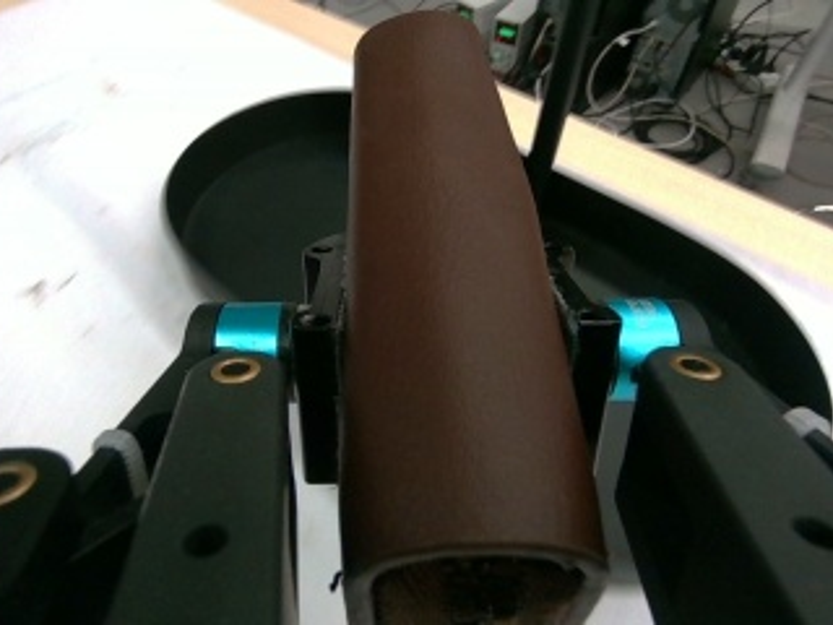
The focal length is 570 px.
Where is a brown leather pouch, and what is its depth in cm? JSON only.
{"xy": [467, 498], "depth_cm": 6.7}
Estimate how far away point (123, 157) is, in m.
0.327
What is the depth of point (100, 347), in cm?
24.2
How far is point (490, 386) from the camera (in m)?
0.076
